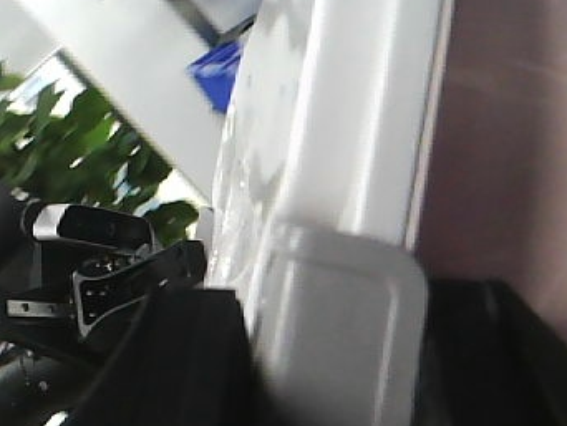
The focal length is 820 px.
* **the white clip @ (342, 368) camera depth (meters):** 0.093
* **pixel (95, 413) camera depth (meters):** 0.087
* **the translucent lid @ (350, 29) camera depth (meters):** 0.106
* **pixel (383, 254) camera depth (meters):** 0.094
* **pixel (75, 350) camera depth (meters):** 0.403
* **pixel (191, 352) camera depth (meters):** 0.094
